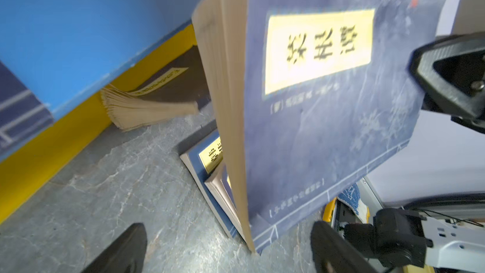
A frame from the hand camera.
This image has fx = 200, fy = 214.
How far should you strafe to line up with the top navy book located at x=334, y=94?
right: 6.1 cm
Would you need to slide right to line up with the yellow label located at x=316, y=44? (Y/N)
Y
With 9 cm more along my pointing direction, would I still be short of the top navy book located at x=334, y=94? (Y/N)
N
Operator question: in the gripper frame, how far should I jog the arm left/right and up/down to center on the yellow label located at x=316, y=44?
right: 4.3 cm / up: 7.7 cm
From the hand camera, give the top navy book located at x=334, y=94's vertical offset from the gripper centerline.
up: 5.2 cm
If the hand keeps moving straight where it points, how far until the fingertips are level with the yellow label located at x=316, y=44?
3.4 cm
